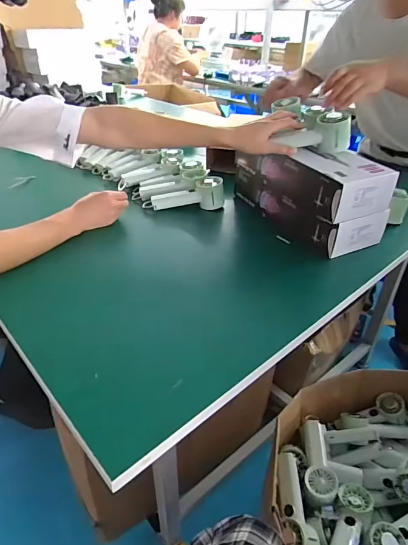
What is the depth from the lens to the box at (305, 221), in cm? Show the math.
Edge pixels: (235, 194), (382, 236)
Physical size across the line of sight ~ 34.9 cm
Apparent size = sqrt((382 - 235)**2 + (236 - 194)**2) = 153 px
Focal length ~ 380 px
Depth = focal length * physical size / apparent size = 380 * 34.9 / 153 = 86.7 cm
